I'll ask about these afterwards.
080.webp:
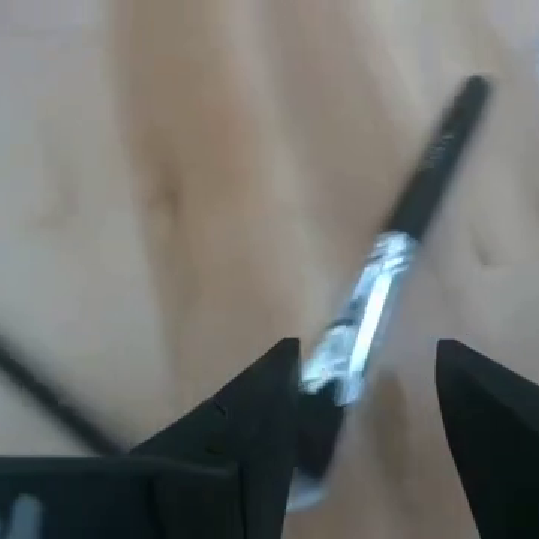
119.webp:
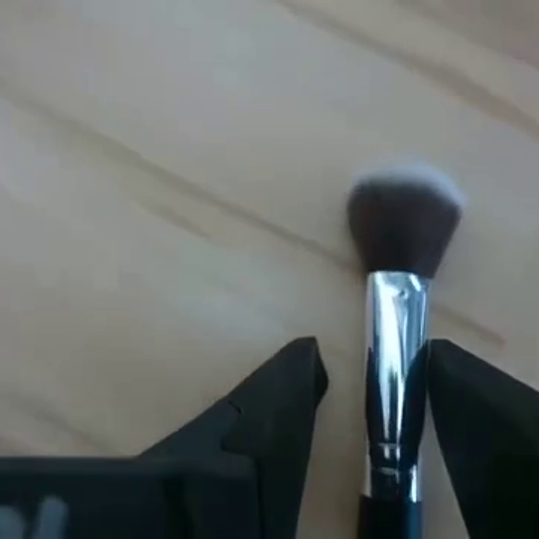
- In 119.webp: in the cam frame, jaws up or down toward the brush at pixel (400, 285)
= up
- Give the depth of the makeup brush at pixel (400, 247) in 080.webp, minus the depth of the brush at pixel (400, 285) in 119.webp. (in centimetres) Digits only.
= 3.9
